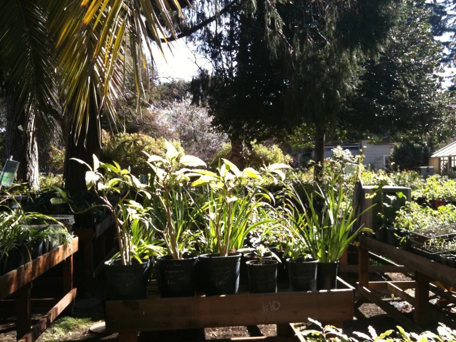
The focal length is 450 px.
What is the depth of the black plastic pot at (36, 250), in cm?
292.4
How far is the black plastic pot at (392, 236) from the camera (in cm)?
354.5
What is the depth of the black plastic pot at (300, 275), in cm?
246.9
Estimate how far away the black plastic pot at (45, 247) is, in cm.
307.2
